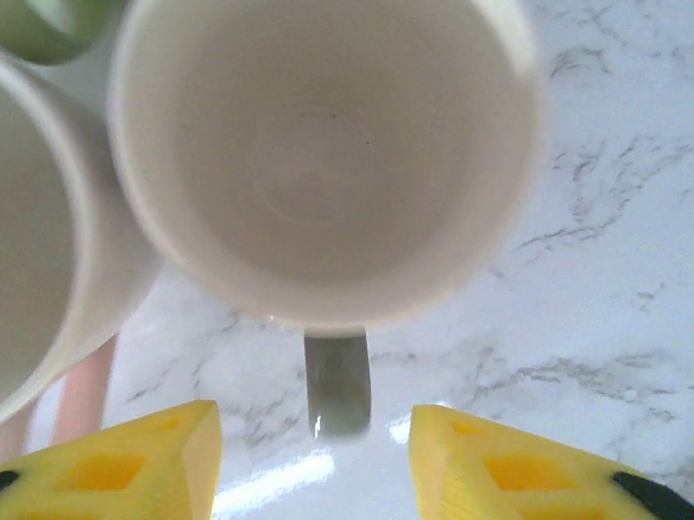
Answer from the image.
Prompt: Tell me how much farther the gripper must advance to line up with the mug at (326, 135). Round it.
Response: around 0.11 m

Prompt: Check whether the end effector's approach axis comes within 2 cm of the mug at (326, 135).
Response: no

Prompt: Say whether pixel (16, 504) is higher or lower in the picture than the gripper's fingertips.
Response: lower

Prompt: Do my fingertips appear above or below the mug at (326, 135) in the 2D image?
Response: below

